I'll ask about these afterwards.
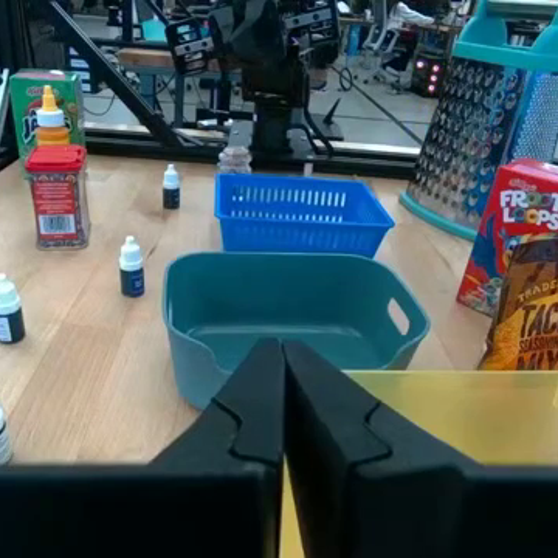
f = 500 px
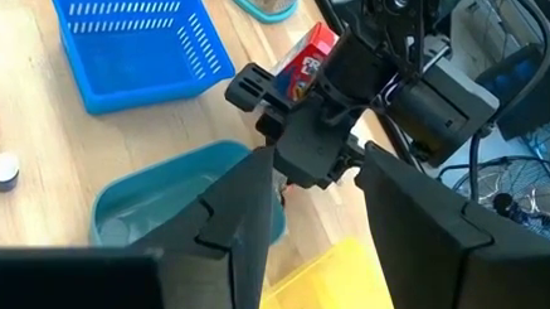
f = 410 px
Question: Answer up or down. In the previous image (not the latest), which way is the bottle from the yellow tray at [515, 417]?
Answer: up

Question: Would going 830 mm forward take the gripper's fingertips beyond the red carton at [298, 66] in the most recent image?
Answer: yes

